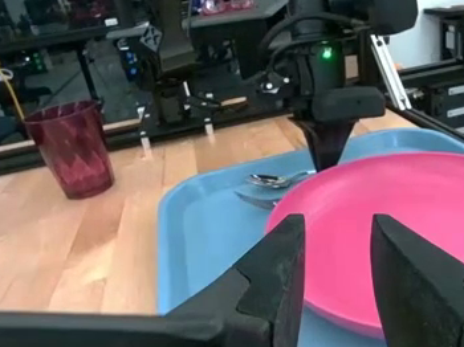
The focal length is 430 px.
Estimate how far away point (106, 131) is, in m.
0.794
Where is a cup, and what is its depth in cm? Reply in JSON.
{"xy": [64, 126], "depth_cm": 53.6}
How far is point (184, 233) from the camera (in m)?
0.454
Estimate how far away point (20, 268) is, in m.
0.437
